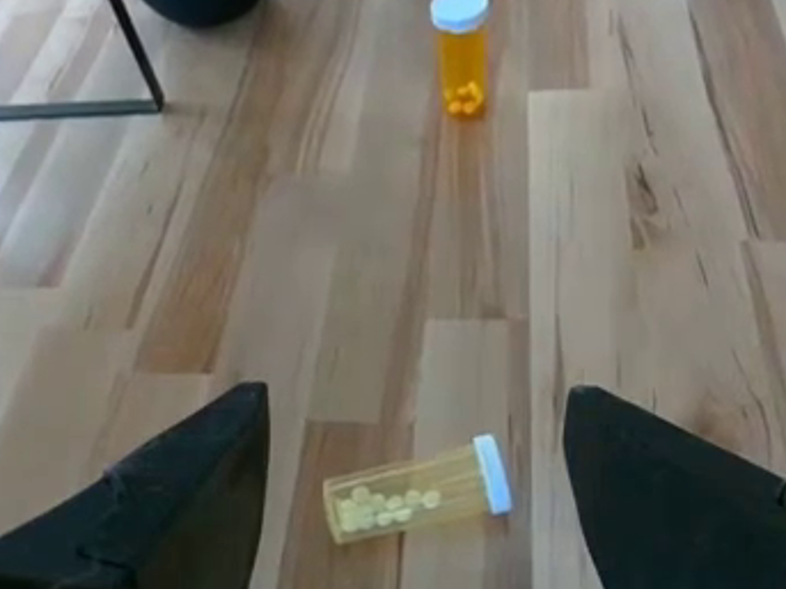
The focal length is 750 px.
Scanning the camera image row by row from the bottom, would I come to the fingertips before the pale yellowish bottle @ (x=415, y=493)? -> no
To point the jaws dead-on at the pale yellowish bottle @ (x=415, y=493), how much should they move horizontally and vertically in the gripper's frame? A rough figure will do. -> right 1 cm; down 11 cm
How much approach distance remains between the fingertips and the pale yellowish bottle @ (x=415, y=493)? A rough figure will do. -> 14 cm
